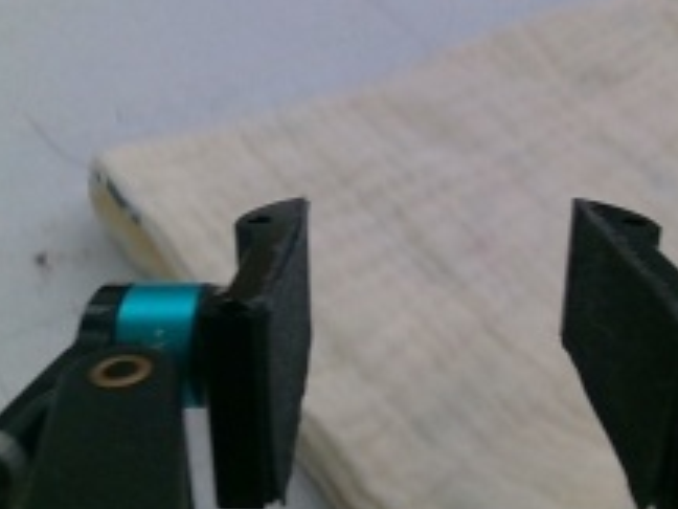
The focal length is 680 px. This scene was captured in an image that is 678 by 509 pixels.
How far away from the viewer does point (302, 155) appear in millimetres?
201

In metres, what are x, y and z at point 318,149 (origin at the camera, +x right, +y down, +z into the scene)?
(-0.006, -0.032, 0.204)

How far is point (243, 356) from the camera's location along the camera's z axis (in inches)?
2.90

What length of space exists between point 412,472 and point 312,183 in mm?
87

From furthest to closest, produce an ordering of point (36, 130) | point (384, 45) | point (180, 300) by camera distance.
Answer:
point (384, 45) → point (36, 130) → point (180, 300)

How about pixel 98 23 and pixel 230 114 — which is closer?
pixel 230 114

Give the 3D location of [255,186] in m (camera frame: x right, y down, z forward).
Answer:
(-0.022, -0.019, 0.186)

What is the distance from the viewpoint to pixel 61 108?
0.206 m

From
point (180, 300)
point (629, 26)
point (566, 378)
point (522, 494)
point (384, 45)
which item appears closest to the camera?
point (180, 300)

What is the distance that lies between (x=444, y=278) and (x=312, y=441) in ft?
0.199

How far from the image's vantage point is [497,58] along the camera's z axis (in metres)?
0.252

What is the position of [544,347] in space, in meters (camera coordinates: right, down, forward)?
(0.052, 0.023, 0.171)

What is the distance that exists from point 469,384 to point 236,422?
0.313ft

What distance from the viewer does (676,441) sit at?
0.071 meters

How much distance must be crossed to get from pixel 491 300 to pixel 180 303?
4.50 inches

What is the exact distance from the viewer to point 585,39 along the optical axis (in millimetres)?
273

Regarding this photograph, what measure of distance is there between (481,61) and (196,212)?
0.435ft

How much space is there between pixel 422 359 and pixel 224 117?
10.2 centimetres

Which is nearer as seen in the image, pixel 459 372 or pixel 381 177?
pixel 459 372

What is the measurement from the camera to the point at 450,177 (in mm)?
211

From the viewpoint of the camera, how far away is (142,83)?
0.220 meters

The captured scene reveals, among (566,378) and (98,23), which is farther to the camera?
(98,23)

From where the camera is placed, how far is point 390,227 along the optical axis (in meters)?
0.192
